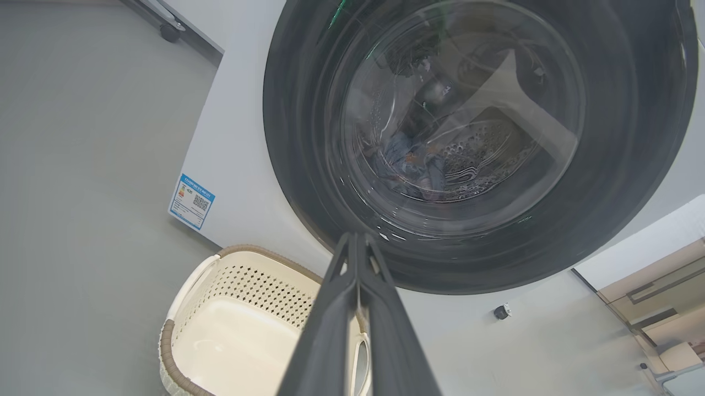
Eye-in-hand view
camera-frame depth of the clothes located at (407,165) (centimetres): 35.0
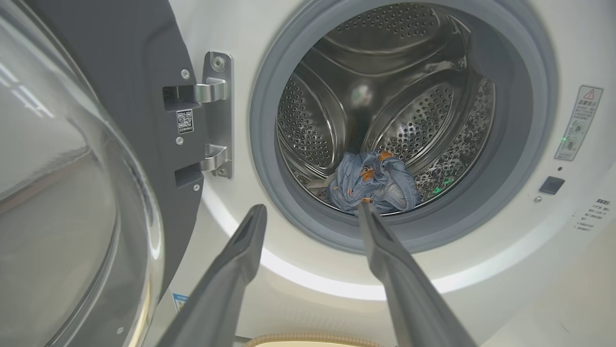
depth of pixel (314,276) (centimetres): 30.6
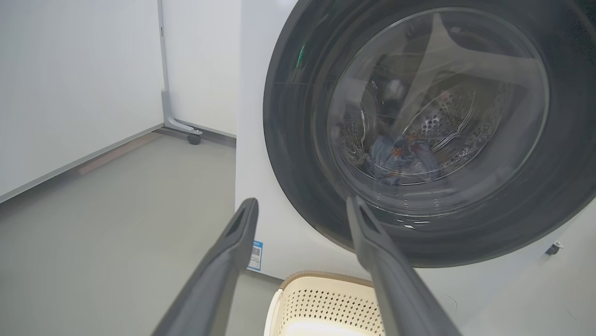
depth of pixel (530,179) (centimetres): 29.6
